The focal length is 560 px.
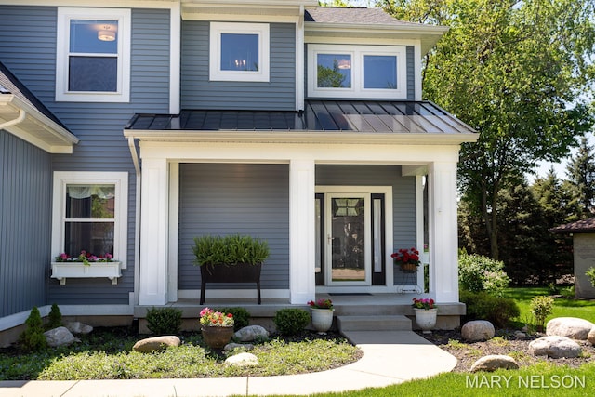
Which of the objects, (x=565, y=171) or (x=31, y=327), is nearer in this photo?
(x=31, y=327)

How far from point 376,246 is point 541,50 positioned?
1143cm

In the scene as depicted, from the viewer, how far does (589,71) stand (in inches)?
742

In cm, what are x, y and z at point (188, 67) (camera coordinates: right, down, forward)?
(-202, -242, 1036)

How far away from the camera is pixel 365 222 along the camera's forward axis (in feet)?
36.8

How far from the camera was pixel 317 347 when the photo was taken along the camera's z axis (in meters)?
7.36

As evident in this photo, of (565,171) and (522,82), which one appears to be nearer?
(522,82)

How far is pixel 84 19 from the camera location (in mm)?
9570

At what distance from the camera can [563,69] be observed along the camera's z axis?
1850 centimetres

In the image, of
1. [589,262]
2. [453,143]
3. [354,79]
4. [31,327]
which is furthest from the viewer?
[589,262]

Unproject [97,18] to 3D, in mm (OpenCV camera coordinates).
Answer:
(-3418, -3077, 9562)

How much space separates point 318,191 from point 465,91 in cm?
974

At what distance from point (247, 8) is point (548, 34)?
12801 millimetres

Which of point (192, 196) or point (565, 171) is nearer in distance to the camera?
point (192, 196)

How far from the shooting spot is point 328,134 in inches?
344

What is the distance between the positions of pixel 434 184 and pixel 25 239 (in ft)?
20.8

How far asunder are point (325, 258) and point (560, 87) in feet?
39.3

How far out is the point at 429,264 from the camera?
920cm

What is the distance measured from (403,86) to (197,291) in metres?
5.72

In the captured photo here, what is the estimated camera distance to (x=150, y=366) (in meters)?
6.27

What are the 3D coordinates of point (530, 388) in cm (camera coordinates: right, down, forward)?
(222, 181, 535)

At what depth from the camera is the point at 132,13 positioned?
964 centimetres

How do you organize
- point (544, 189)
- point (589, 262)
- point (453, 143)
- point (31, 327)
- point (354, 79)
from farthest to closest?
point (544, 189)
point (589, 262)
point (354, 79)
point (453, 143)
point (31, 327)
